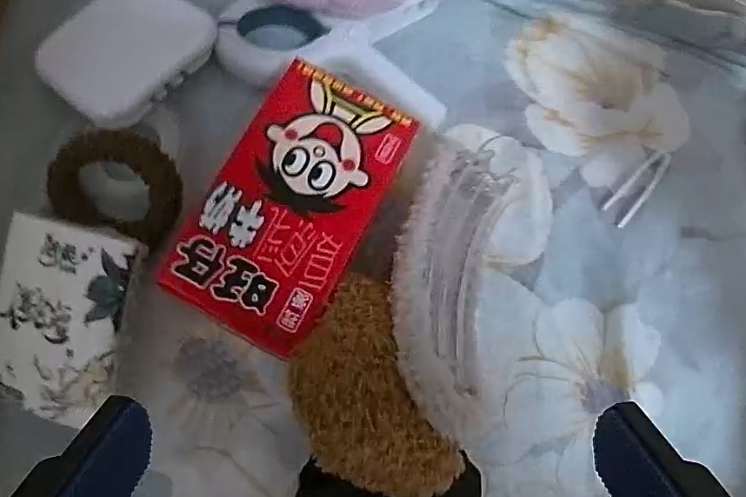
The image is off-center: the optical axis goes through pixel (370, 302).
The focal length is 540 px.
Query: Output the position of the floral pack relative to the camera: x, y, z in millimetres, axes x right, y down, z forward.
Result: (-95, 15, 137)
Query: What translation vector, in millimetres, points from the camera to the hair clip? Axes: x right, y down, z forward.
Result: (107, -37, 198)
